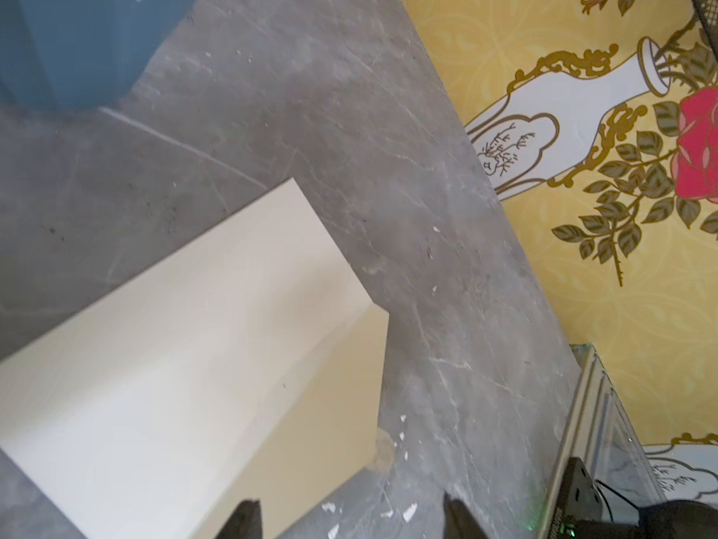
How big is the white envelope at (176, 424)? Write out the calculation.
True size: about 22.2 cm
Endpoints: (54, 502), (371, 302)
Apparent size = sqrt((371 - 54)^2 + (502 - 302)^2) = 375 px
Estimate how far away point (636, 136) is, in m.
0.51
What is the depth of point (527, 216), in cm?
61.3
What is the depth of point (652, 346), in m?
0.59
